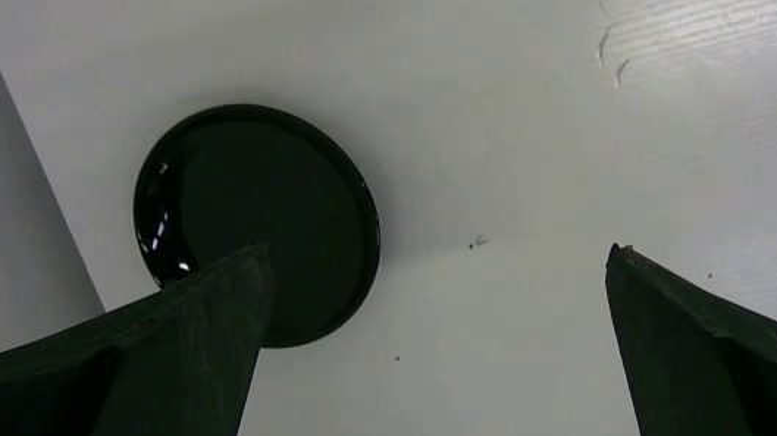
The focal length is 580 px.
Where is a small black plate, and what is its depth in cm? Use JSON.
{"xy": [241, 175], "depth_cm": 32.9}
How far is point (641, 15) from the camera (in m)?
0.30
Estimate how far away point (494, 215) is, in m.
0.33
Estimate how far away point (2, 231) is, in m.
0.37
